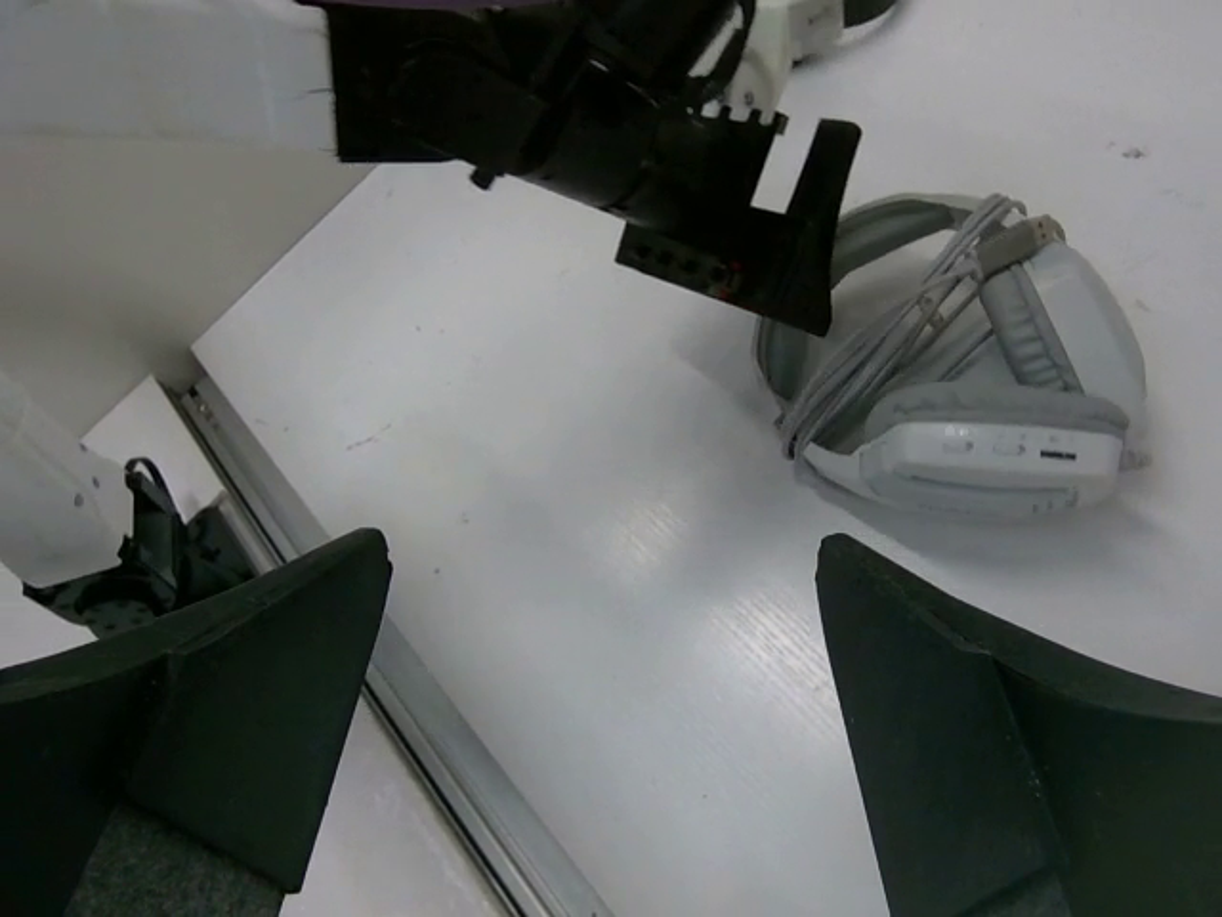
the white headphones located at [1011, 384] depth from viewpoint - 0.437 metres
